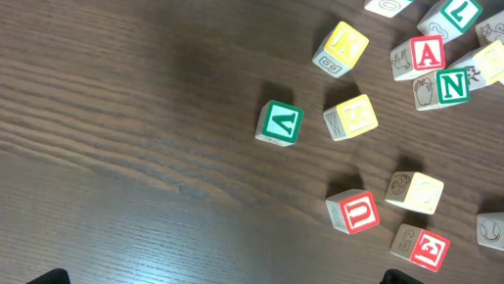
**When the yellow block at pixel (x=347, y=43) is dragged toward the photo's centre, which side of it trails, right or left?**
right

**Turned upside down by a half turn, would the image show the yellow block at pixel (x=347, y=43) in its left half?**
yes

